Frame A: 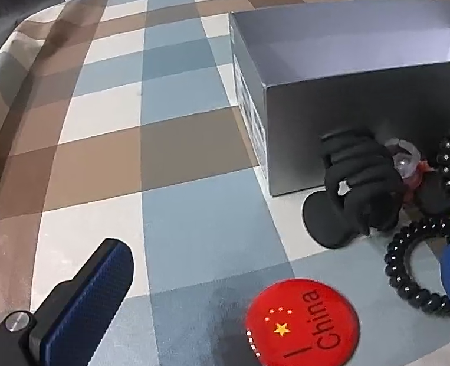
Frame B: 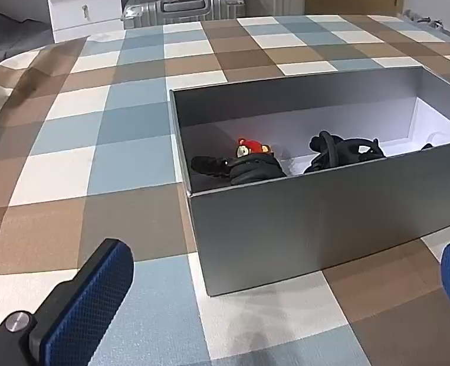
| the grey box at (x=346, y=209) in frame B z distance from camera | 15cm |
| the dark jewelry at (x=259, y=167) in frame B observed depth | 17cm |
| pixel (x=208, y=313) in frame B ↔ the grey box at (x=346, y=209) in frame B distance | 8cm |
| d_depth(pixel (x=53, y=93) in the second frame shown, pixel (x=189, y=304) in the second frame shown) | 20cm |
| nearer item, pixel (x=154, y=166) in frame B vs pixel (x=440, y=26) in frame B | Pixel (x=154, y=166) in frame B |
